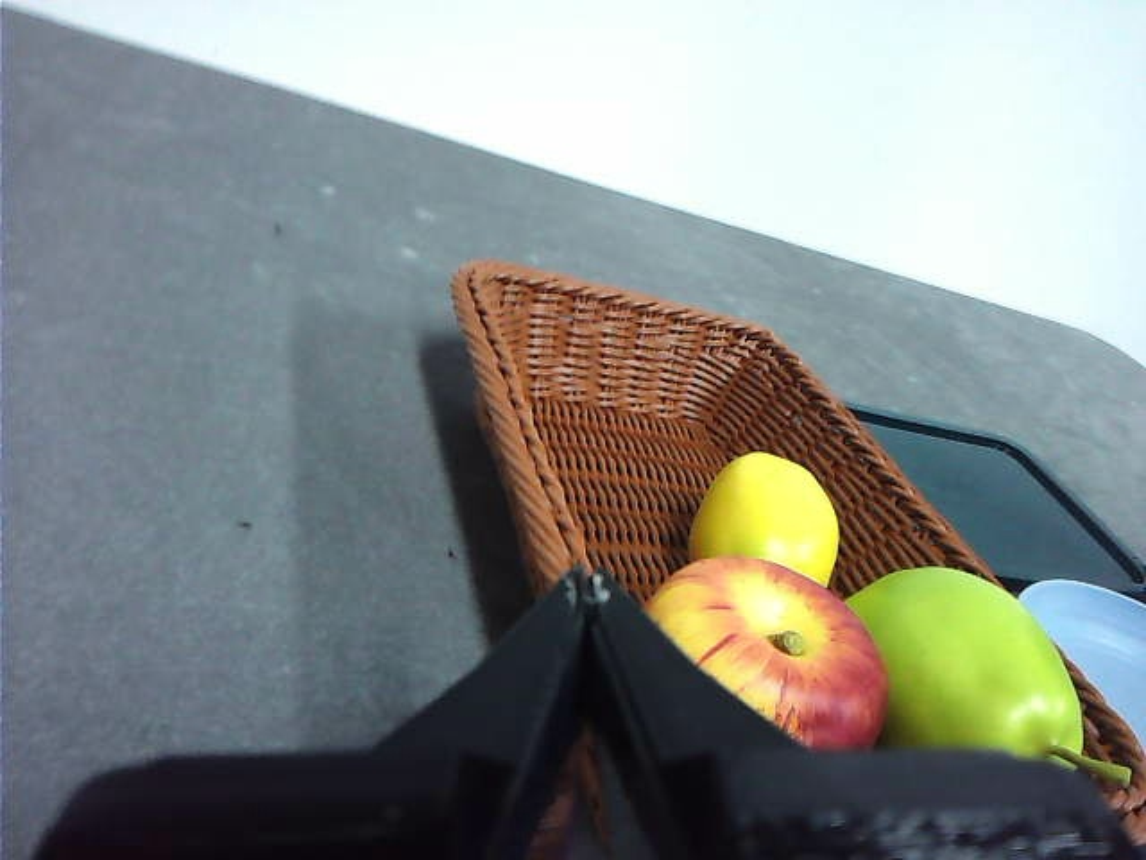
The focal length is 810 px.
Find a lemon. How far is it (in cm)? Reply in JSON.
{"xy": [765, 516], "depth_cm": 29.6}
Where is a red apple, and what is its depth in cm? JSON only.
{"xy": [774, 651], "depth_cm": 21.5}
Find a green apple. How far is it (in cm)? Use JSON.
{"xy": [967, 665], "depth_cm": 23.5}
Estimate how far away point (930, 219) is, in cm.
91.5
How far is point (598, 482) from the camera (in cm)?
36.4
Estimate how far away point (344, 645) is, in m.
0.257
